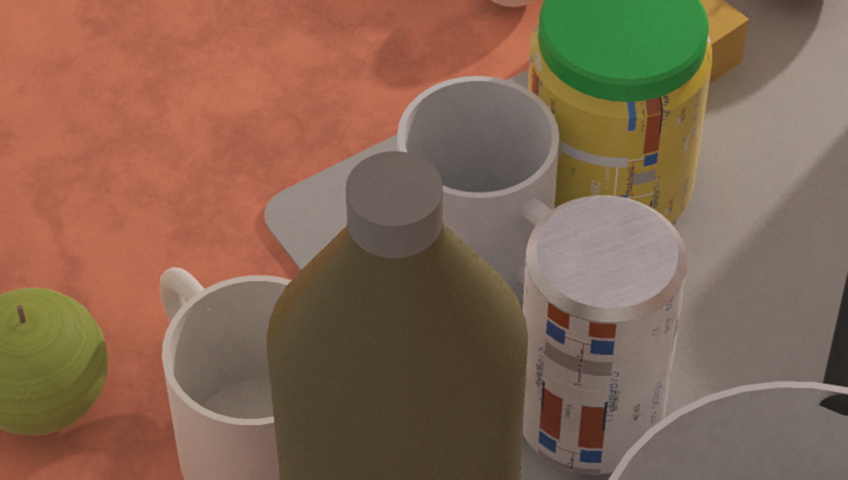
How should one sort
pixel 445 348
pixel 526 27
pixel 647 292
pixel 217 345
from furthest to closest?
pixel 526 27 > pixel 217 345 > pixel 647 292 > pixel 445 348

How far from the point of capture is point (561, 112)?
0.99 m

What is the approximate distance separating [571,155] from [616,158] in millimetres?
22

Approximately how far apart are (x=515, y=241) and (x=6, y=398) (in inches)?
9.31

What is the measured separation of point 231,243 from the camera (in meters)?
1.06

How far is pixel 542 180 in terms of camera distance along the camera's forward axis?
97.1 cm

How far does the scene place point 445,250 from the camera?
0.69m

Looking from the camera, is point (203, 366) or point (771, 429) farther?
point (203, 366)

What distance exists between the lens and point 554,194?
39.43 inches

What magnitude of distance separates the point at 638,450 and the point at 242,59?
1.201 ft

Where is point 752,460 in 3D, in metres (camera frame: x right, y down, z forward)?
(0.139, 0.093, 0.923)

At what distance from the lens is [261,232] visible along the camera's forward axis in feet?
3.48

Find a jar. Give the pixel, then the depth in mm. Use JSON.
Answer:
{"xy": [624, 96], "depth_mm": 968}

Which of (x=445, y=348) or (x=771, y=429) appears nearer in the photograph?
(x=445, y=348)

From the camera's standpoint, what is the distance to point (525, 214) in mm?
972

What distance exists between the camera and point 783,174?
107.8cm

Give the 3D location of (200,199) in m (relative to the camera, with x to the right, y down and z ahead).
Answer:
(-0.110, -0.020, 1.073)

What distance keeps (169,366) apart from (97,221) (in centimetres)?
16.9
